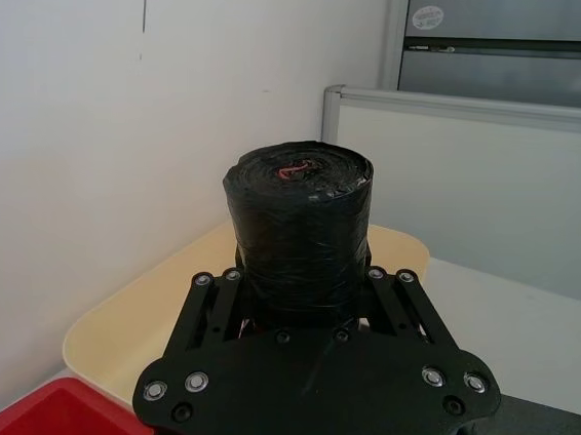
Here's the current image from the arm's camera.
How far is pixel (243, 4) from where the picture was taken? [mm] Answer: about 433 mm
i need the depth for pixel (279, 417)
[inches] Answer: about 3.5 in
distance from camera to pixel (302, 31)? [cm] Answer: about 55.1 cm
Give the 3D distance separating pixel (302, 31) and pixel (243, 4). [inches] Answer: about 5.4 in
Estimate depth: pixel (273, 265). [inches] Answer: about 4.8 in
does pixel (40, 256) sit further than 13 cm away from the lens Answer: yes
